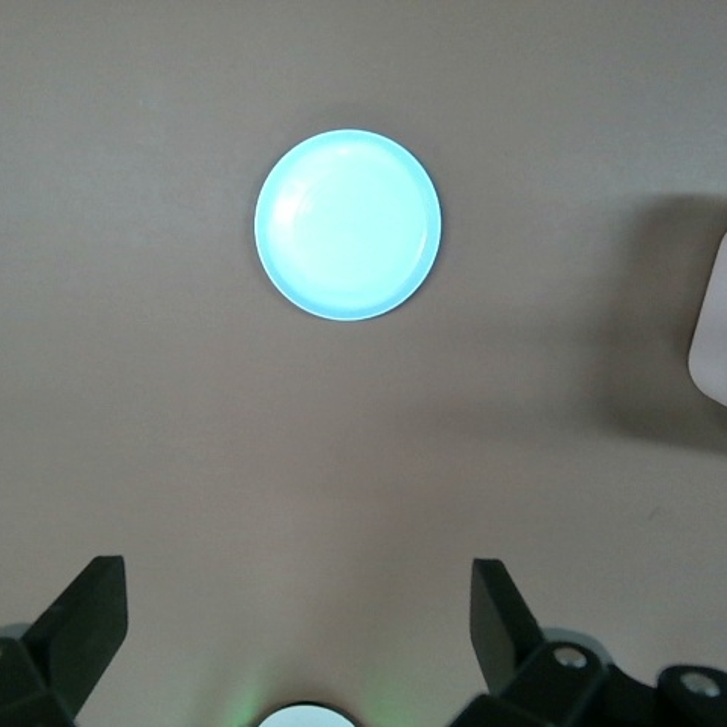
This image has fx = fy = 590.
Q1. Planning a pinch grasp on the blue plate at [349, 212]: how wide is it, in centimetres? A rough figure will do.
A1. 18

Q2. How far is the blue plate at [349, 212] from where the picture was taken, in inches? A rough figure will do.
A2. 23

